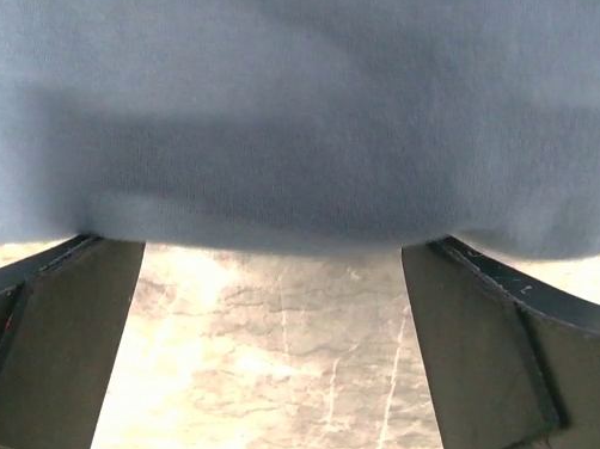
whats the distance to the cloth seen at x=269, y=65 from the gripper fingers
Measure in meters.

0.051

